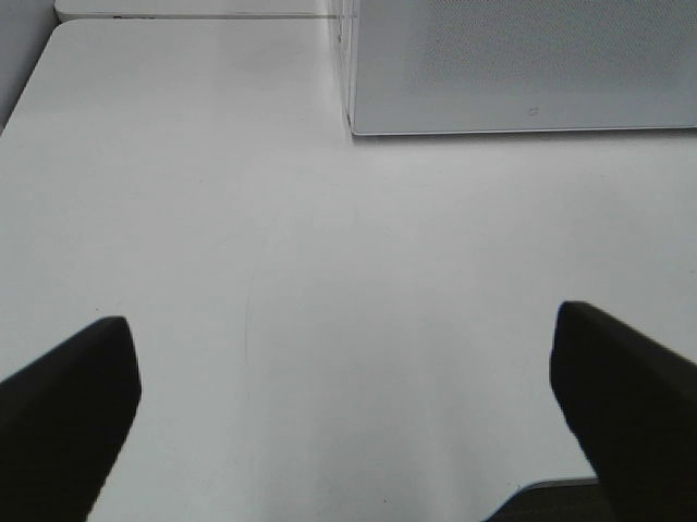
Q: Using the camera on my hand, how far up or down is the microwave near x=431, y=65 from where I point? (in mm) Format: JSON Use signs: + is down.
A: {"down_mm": -46}
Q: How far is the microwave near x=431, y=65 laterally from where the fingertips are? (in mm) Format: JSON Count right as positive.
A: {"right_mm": 80}
